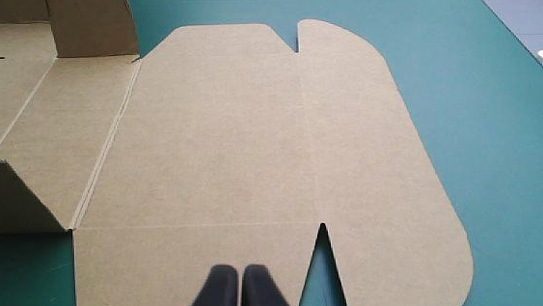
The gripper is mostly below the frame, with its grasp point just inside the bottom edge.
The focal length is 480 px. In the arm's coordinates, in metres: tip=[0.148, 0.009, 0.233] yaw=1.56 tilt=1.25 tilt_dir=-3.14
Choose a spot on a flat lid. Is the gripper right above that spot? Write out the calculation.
Flat lid: at (214, 137)
Spot straight below the gripper: below the picture
Offset right in the picture ≈ -0.025 m
Offset up in the picture ≈ 0.286 m
Picture right, in the arm's axes = (cos(yaw), sin(yaw)) = (cos(1.56), sin(1.56)) = (0.011, 1.000)
Picture up, in the arm's axes = (-sin(yaw), cos(yaw)) = (-1.000, 0.011)
Move = offset right * picture right + offset up * picture up = -0.025 * (0.011, 1.000) + 0.286 * (-1.000, 0.011) = (-0.286, -0.022) m
New position = tip + move = (0.148, 0.009) + (-0.286, -0.022) = (-0.138, -0.013) m
Distance to move = sqrt((-0.286)^2 + (-0.022)^2) = 0.287 m
Lined up (within 0.02 m)? 0.287 >= 0.02, so no
